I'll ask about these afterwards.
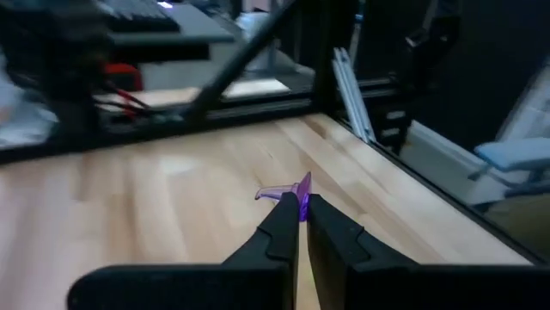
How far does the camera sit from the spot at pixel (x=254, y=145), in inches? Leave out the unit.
15.0
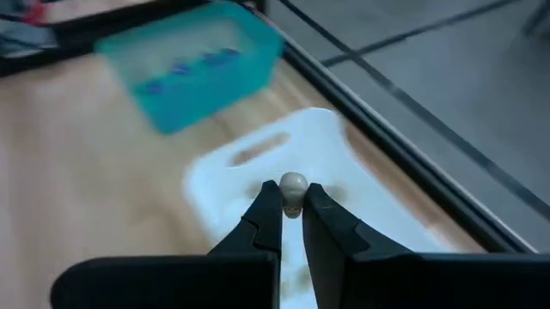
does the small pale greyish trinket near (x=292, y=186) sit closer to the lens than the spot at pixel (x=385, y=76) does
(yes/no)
yes
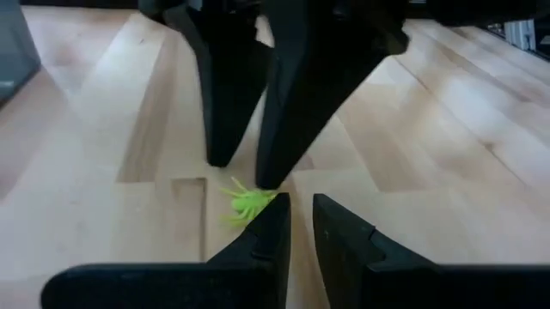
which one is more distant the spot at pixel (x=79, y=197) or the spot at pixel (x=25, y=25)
spot at pixel (x=25, y=25)
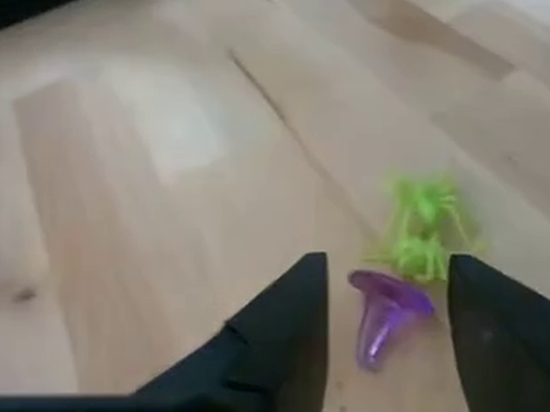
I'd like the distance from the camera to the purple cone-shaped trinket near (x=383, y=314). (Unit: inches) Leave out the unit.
5.8
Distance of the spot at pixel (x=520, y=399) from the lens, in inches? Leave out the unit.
2.8
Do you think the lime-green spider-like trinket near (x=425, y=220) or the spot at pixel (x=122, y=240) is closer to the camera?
lime-green spider-like trinket near (x=425, y=220)
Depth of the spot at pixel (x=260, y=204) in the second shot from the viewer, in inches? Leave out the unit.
3.5
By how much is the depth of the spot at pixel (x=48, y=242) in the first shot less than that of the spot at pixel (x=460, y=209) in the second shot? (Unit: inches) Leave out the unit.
1.4
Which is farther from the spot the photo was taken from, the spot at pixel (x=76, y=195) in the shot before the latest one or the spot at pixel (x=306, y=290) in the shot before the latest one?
spot at pixel (x=76, y=195) in the shot before the latest one
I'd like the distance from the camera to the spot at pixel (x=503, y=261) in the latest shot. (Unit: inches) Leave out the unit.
5.9
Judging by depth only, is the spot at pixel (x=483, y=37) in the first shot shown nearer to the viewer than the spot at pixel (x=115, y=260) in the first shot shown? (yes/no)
no
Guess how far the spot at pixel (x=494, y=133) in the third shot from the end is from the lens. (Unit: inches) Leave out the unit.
60.1
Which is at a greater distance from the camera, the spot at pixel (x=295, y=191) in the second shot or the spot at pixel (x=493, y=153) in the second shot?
spot at pixel (x=493, y=153) in the second shot
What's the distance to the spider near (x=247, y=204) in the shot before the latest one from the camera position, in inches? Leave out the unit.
5.1
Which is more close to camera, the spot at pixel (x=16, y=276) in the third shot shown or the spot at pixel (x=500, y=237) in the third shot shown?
spot at pixel (x=16, y=276) in the third shot shown
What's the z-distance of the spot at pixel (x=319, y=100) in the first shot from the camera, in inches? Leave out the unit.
18.5
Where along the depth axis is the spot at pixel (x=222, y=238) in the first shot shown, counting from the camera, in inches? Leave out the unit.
9.7
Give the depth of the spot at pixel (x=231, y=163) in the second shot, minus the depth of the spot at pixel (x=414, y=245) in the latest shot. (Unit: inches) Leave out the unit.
3.2
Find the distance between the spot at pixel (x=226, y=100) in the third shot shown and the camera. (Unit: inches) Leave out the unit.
5.5
